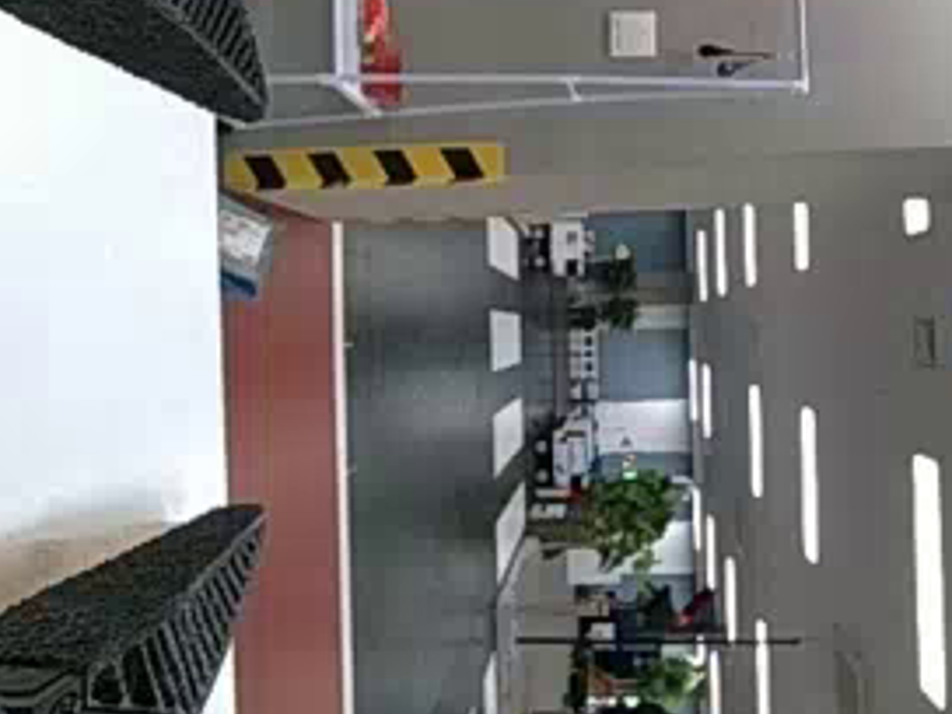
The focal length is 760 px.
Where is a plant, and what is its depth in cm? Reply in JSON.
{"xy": [631, 502], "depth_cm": 840.6}
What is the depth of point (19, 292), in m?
0.365
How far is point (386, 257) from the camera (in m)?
3.776
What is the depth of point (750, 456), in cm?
821.9
